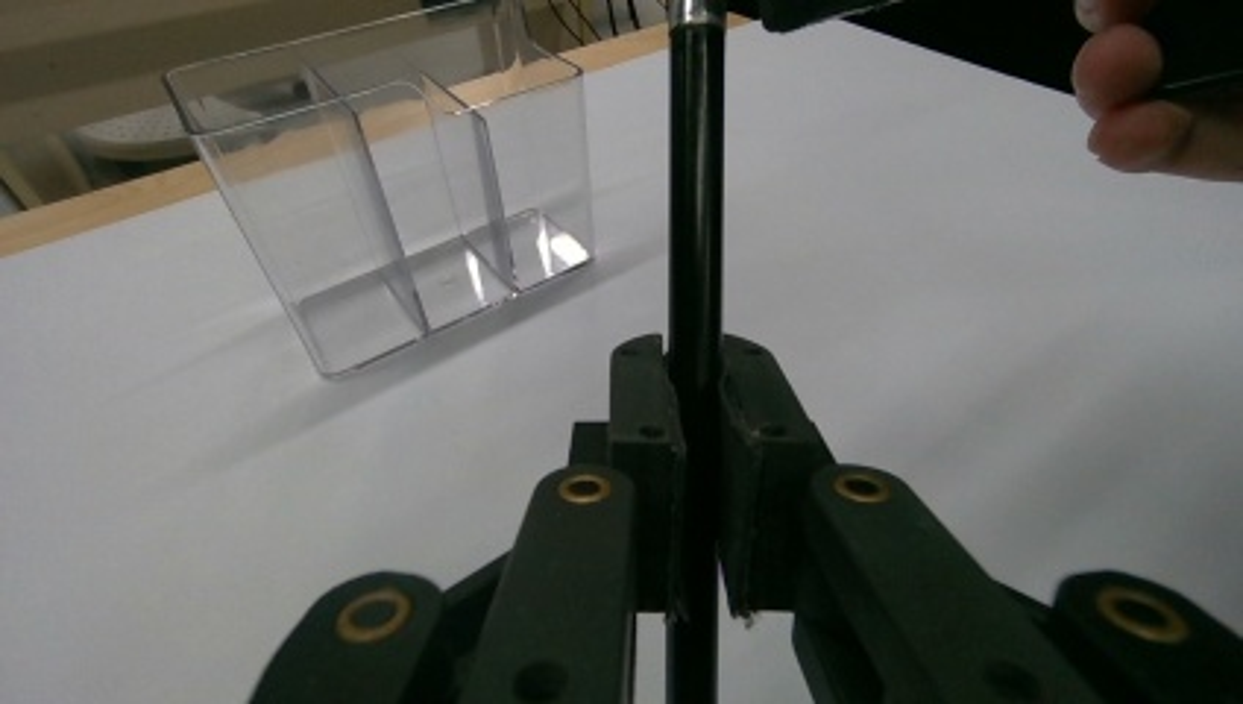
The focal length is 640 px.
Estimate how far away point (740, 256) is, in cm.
29.0
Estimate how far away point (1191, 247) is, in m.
0.281
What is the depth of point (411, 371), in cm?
24.6
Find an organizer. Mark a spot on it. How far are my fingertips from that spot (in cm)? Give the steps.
Where the fingertips would meet: pixel (680, 387), depth ≈ 11.2 cm
Organizer: pixel (391, 133), depth ≈ 20.1 cm
Ahead = object depth - fingertip depth = 20.1 - 11.2 = 8.9 cm
Right of the fingertips ≈ -8.3 cm
Down from the fingertips ≈ -7.5 cm
Distance = √(ahead² + right² + down²) = √(8.9² + (-8.3)² + (-7.5)²) = 14.3 cm
